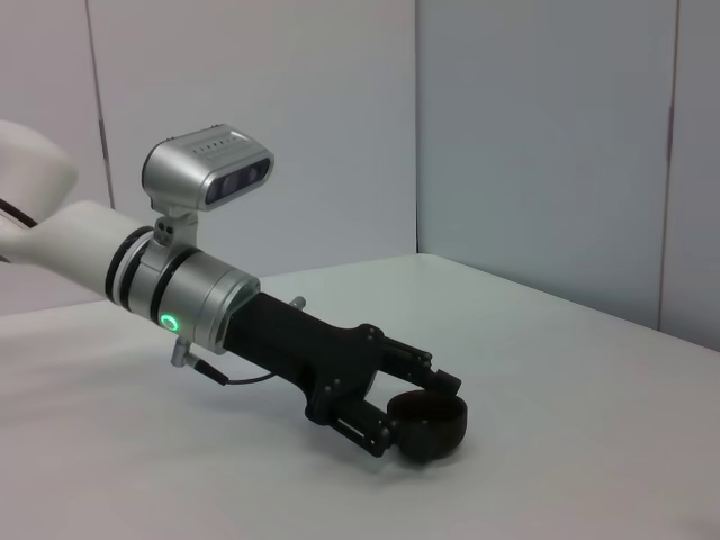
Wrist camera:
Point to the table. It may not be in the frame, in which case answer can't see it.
585,451
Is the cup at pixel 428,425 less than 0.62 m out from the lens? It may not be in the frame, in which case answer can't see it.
yes
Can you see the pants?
no
